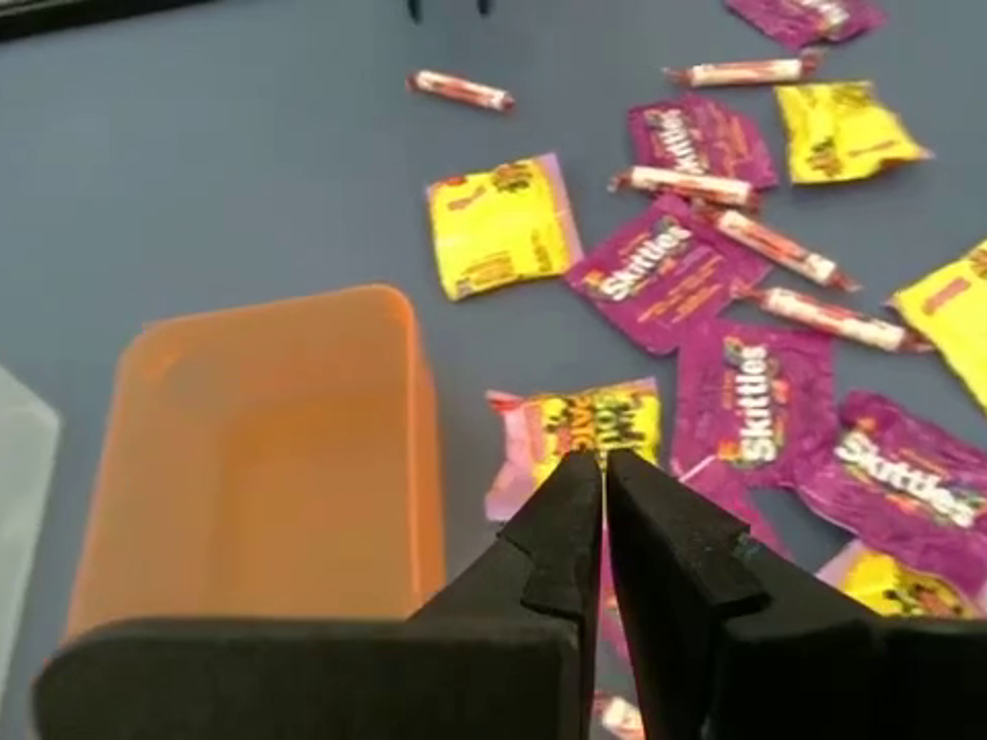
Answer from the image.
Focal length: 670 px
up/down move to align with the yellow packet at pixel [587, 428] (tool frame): 6.4 centimetres down
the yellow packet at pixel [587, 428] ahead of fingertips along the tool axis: 16.7 centimetres
